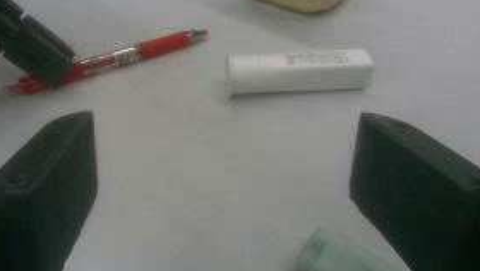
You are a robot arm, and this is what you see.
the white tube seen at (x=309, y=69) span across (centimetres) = 2.4
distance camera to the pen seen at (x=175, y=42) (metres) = 0.278
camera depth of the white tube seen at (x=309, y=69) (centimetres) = 22.7
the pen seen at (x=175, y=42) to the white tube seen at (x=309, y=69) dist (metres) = 0.101
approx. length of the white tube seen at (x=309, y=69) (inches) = 3.5
